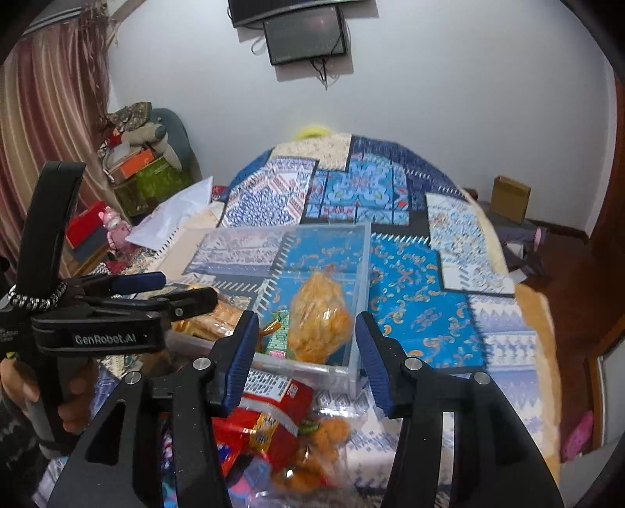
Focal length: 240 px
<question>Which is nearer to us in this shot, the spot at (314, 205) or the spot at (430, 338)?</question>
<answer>The spot at (430, 338)</answer>
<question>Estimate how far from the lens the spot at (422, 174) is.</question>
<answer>47.9 cm</answer>
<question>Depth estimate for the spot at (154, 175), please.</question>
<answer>128.0 cm</answer>
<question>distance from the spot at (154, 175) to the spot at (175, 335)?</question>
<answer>151.6 cm</answer>
